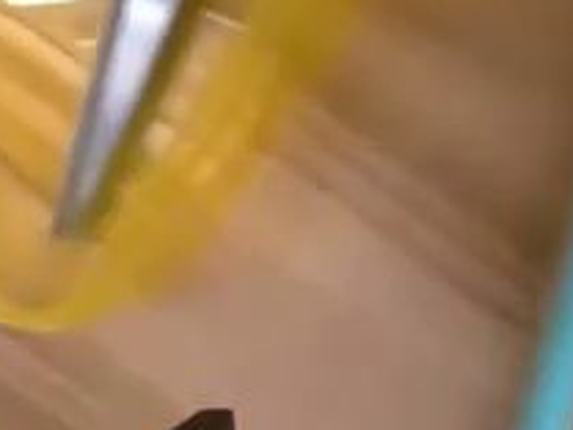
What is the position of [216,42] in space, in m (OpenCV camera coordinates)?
(-0.013, -0.032, 0.171)

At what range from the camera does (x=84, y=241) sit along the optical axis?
0.589ft

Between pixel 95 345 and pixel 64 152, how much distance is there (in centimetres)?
3.9

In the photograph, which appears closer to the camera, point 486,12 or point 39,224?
point 486,12

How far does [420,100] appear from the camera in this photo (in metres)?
0.159

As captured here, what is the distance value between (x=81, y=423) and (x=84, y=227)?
0.039 metres

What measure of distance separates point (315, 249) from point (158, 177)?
0.111 feet

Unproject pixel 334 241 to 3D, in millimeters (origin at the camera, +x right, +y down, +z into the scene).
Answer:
(9, 5, 163)

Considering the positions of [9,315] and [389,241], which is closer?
[389,241]

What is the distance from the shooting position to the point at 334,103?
163mm

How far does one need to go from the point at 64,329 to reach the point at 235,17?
0.228 ft

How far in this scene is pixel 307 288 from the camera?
165 mm

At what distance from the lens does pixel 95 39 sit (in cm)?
17.8

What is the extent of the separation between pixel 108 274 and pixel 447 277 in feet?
0.217

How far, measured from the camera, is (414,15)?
0.522 feet

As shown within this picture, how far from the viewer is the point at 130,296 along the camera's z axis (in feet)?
0.578

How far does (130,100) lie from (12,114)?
28 millimetres

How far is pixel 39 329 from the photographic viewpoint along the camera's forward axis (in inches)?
7.10

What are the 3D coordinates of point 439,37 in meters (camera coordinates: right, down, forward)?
(0.027, -0.031, 0.158)

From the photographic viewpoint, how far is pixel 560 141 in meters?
0.151

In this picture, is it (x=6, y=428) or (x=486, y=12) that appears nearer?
(x=486, y=12)
